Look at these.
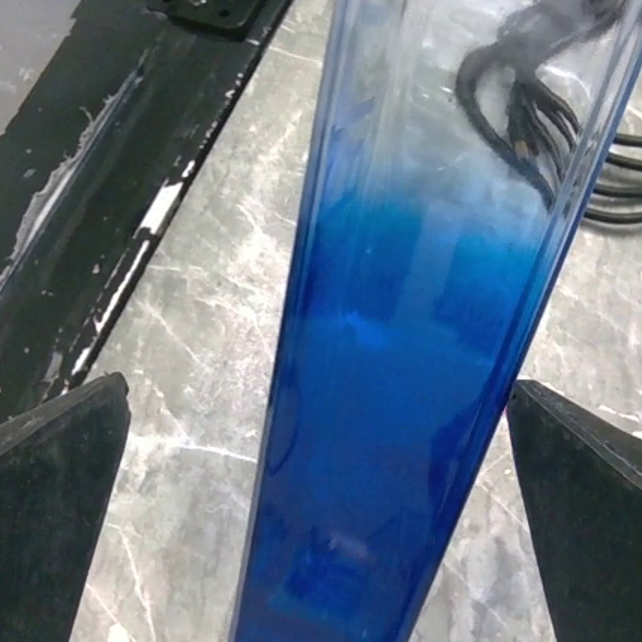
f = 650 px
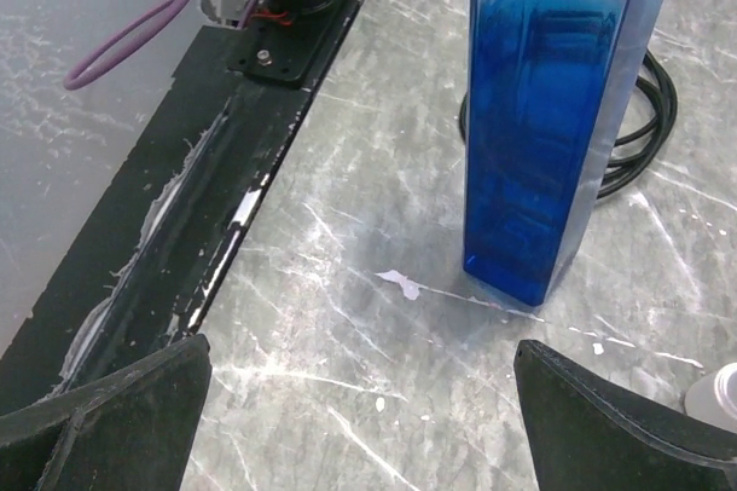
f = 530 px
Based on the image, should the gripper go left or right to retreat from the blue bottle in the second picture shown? left
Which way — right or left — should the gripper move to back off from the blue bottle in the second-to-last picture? left
